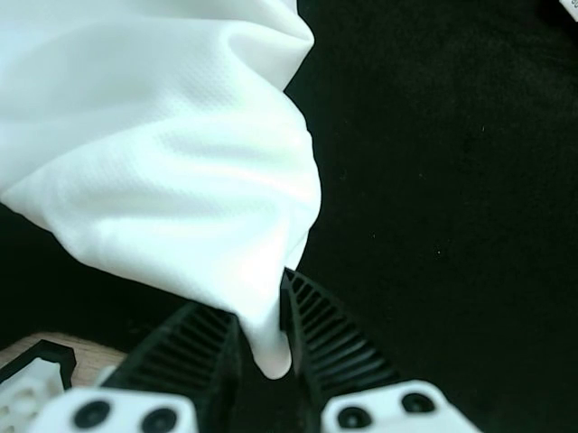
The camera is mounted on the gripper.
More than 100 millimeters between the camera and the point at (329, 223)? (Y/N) Y
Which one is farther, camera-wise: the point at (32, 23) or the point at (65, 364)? The point at (65, 364)
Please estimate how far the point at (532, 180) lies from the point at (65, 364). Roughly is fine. 238 millimeters
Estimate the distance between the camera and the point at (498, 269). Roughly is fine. 221 millimeters
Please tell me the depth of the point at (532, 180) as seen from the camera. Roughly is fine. 216 millimeters
